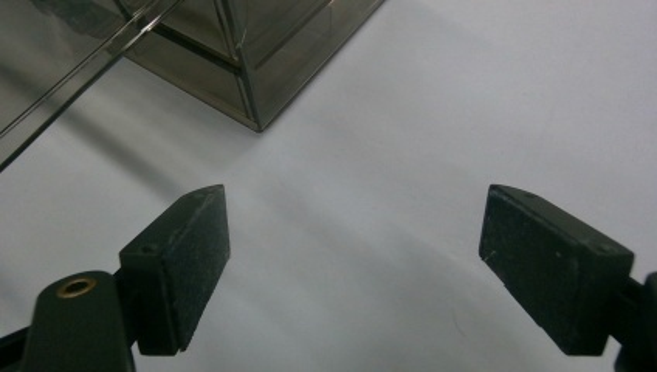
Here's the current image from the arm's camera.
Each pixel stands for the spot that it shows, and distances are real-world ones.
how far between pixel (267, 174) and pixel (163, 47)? 72 mm
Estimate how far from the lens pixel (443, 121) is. 166 mm
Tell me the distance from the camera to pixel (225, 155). 157 mm
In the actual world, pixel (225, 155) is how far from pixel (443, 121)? 107 mm
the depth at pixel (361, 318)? 124 mm
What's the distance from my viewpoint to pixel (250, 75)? 129 mm
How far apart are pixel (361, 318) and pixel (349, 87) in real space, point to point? 113 mm
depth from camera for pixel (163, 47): 148 mm
